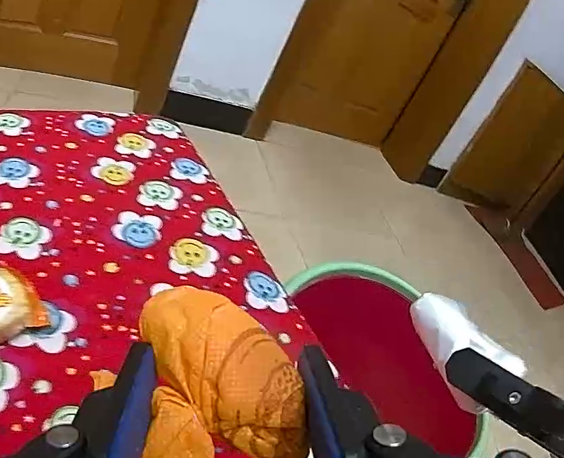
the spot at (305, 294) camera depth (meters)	0.417
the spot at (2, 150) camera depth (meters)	0.303
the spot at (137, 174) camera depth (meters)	0.359
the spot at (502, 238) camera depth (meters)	2.243
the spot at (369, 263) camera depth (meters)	1.477
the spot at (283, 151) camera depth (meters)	1.796
